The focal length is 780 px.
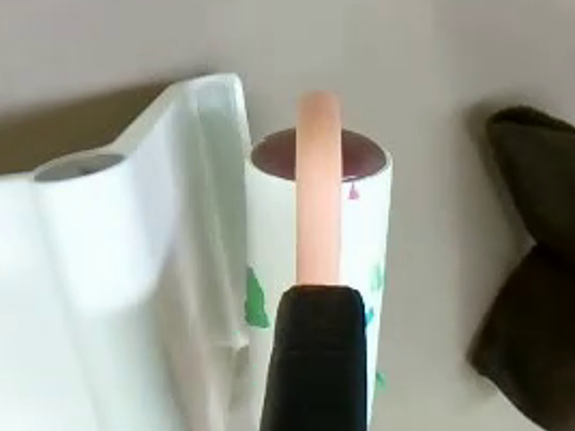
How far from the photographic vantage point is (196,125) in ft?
0.77

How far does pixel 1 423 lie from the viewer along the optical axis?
0.22 m

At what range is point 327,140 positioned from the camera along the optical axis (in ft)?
0.66

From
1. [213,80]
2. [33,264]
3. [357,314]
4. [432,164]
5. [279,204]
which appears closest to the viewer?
[357,314]

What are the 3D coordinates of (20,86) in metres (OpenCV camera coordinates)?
(-0.087, -0.043, 0.243)

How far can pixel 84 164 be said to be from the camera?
181 millimetres

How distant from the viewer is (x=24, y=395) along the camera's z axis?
8.53 inches

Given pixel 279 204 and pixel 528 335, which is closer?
pixel 279 204

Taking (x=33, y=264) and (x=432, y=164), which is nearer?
(x=33, y=264)

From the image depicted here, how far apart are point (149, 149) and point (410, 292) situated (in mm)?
203

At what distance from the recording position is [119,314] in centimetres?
18.1

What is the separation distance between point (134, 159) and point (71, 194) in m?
0.02

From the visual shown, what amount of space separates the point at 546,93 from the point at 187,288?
0.829 feet

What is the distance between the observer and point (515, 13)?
1.191 feet

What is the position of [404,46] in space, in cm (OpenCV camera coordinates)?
(5.0, -7.3, 32.8)

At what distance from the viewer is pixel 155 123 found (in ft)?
0.65

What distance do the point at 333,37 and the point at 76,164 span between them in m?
0.15

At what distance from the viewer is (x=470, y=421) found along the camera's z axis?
412 mm

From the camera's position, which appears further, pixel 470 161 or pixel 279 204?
pixel 470 161

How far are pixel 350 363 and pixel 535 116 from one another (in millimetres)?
241

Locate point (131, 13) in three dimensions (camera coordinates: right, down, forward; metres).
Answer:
(-0.053, -0.070, 0.259)

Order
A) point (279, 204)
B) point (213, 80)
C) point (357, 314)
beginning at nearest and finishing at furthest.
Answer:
point (357, 314) → point (279, 204) → point (213, 80)
